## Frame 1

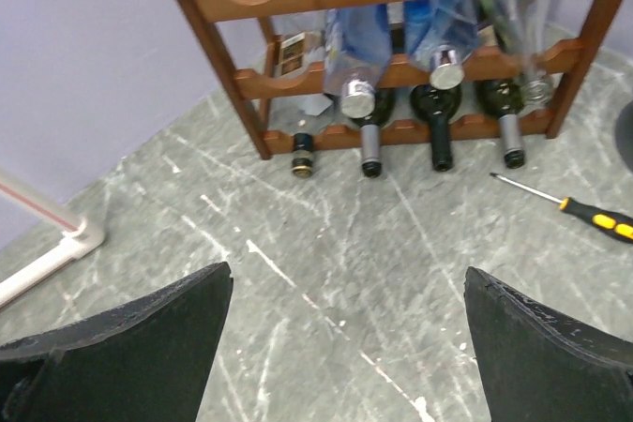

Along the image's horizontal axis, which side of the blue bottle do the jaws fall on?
Left
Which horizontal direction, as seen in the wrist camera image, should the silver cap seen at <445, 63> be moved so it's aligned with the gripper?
Left
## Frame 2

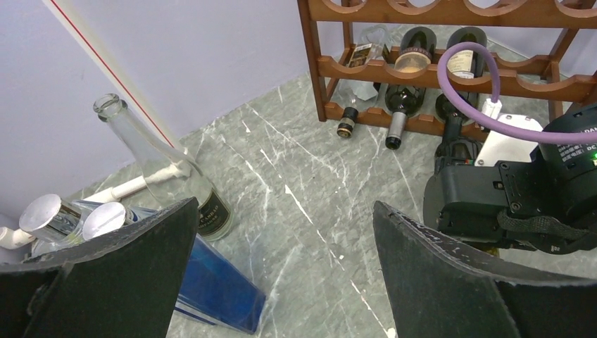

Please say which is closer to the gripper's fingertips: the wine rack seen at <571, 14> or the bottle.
The bottle
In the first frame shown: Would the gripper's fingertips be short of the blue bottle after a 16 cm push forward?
Yes
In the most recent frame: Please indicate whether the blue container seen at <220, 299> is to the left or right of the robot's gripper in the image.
Left
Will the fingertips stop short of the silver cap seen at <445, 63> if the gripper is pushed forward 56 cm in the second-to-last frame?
No
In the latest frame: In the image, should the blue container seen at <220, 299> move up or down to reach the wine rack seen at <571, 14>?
Up
